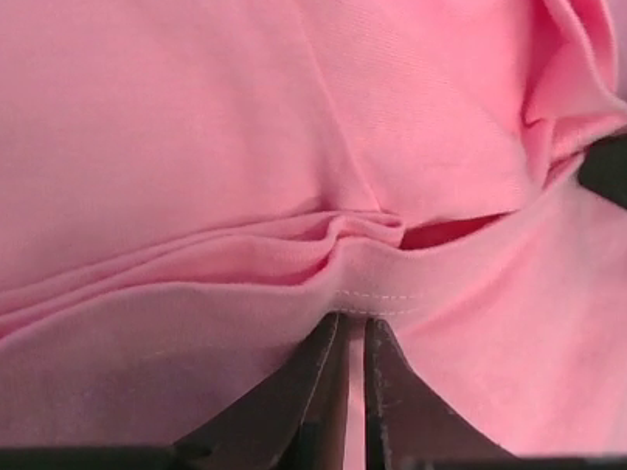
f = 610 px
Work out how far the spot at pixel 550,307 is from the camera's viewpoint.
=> 7.3 inches
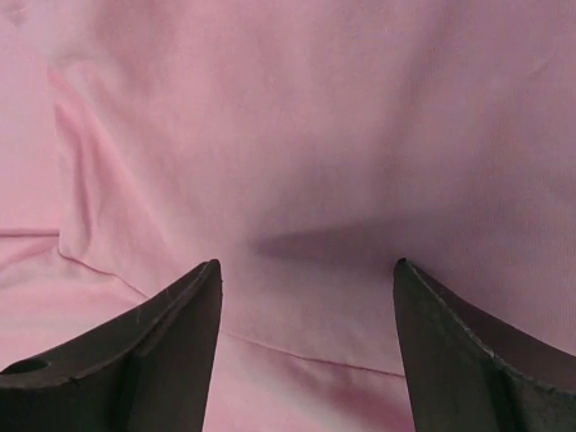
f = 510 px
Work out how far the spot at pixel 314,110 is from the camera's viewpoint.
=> 5.7 inches
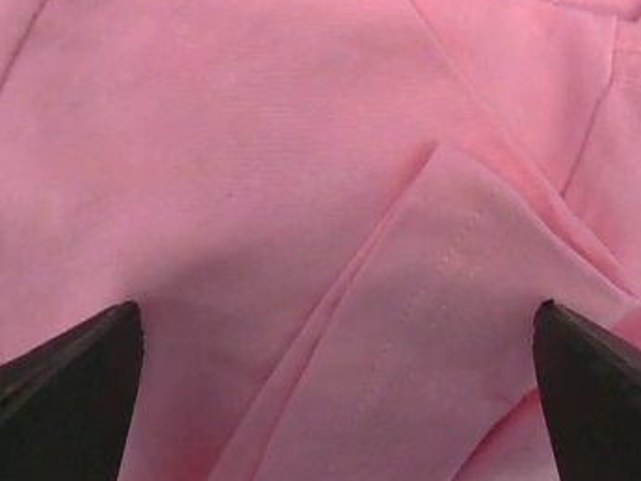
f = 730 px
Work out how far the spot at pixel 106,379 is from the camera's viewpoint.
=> 5.2 inches
